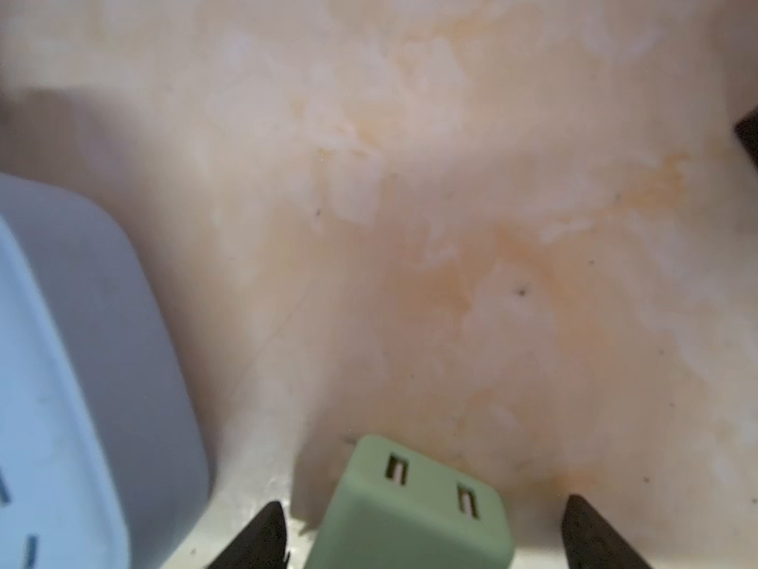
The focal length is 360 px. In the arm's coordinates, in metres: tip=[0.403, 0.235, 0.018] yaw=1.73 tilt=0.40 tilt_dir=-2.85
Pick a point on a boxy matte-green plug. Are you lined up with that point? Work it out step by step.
Boxy matte-green plug: pixel (401, 561)
Where the gripper would land: (416, 524)
Offset right in the image ≈ -0.001 m
Offset up in the image ≈ 0.007 m (measured in the arm's xy plane; from this camera angle, the point appears below the landing spot)
Image right, in the arm's axes = (cos(yaw), sin(yaw)) = (cos(1.73), sin(1.73)) = (-0.159, 0.987)
Image up, in the arm's axes = (-sin(yaw), cos(yaw)) = (-0.987, -0.159)
Move = offset right × image right + offset up × image up = -0.001 × (-0.159, 0.987) + 0.007 × (-0.987, -0.159) = (-0.007, -0.002) m
New position = tip + move = (0.403, 0.235) + (-0.007, -0.002) = (0.396, 0.233) m
Length of the move = √((-0.007)² + (-0.002)²) = 0.007 m
Lined up (within 0.02 m)? 0.007 < 0.02, so yes
